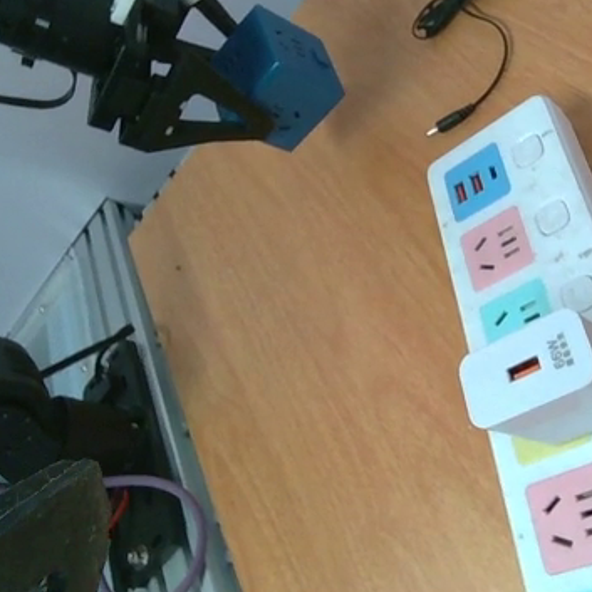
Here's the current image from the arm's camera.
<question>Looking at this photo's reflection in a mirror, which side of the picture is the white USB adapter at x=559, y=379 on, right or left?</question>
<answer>left</answer>
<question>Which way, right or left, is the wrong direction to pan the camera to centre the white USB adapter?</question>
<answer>left</answer>
